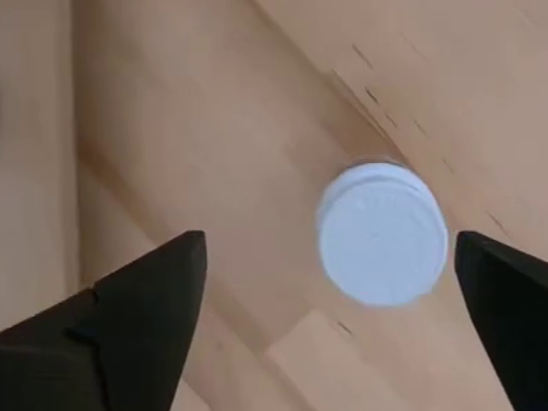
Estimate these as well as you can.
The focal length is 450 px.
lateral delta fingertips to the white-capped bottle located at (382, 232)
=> Around 1.9cm to the right.
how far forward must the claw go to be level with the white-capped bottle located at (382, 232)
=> The white-capped bottle located at (382, 232) is 3.5cm ahead.
